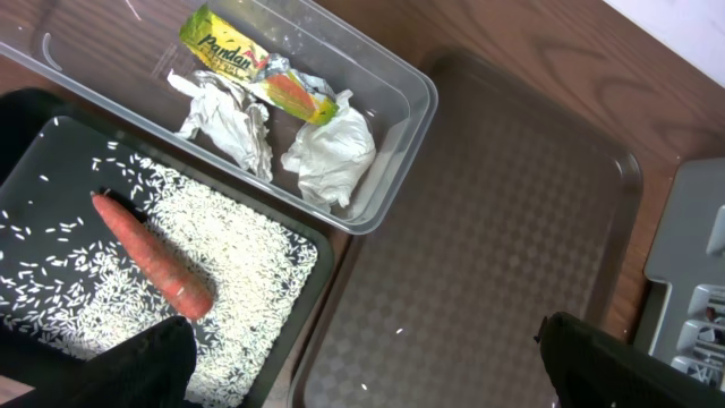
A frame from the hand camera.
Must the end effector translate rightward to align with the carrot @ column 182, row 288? nope
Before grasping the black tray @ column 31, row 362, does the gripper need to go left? yep
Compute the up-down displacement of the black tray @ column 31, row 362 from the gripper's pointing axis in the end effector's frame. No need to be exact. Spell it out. sixteen centimetres down
